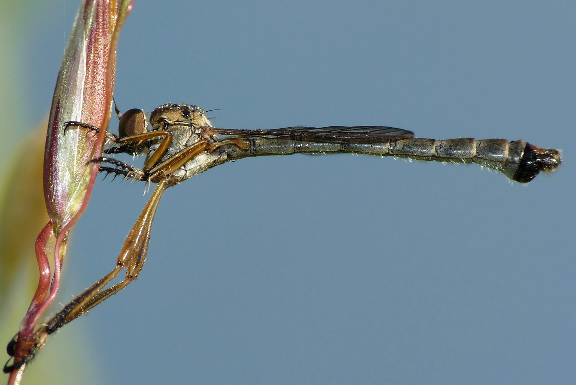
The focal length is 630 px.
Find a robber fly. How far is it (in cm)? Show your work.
Location: (205, 148)
Opposite edges: (12, 341), (556, 152)
Apparent size = sqrt((556 - 12)^2 + (341 - 152)^2) = 576 px
Real size: about 1.8 cm
Depth = focal length * real size / apparent size = 630 * 1.8 / 576 = 2.0 cm
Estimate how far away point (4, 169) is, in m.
0.017
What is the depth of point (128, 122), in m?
0.018
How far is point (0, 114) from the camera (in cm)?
1.7
